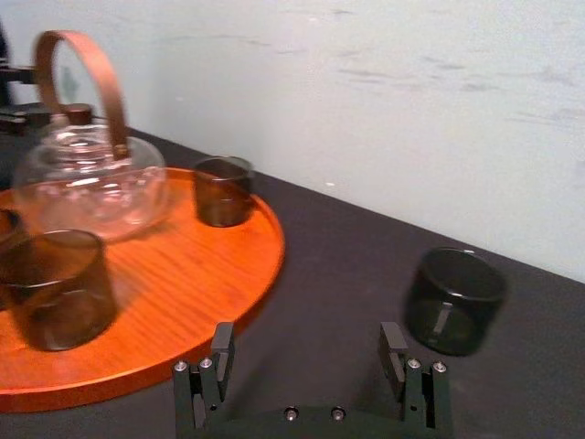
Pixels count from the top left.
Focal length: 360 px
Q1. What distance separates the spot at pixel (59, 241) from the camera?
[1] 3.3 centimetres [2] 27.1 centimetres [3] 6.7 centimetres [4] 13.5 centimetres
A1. [2] 27.1 centimetres

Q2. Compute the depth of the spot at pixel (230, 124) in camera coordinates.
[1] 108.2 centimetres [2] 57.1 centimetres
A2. [2] 57.1 centimetres

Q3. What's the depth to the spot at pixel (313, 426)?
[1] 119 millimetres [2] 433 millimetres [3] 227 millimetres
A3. [1] 119 millimetres

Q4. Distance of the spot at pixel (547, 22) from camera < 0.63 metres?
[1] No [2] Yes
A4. [2] Yes

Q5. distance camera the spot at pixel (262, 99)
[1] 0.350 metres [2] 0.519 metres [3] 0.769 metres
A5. [2] 0.519 metres

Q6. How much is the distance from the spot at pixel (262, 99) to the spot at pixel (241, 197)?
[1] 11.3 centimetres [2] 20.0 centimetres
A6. [2] 20.0 centimetres

